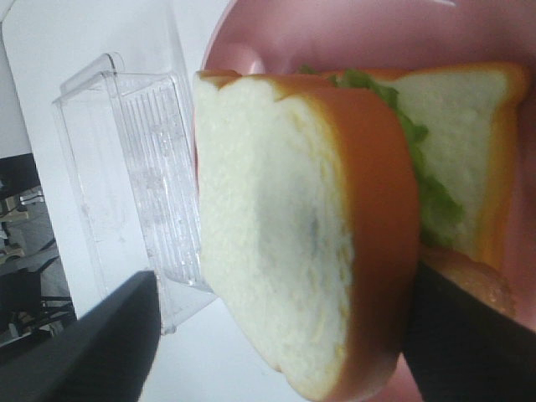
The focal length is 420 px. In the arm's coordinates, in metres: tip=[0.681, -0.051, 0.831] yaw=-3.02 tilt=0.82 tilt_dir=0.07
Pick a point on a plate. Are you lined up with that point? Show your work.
Plate: pixel (261, 35)
Spot straight below the gripper: (280, 288)
Gap right in the image ~ -0.082 m
Gap up in the image ~ 0.072 m
Image right, in the arm's axes = (cos(yaw), sin(yaw)) = (cos(-3.02), sin(-3.02)) = (-0.993, -0.121)
Image up, in the arm's axes = (-sin(yaw), cos(yaw)) = (0.121, -0.993)
Move = gap right * image right + gap up * image up = -0.082 * (-0.993, -0.121) + 0.072 * (0.121, -0.993) = (0.090, -0.062) m
Goal = tip + move = (0.681, -0.051) + (0.090, -0.062) = (0.771, -0.113) m
Length of the move = sqrt(0.090**2 + (-0.062)**2) = 0.109 m
Lined up (within 0.02 m)? 0.109 >= 0.02, so no
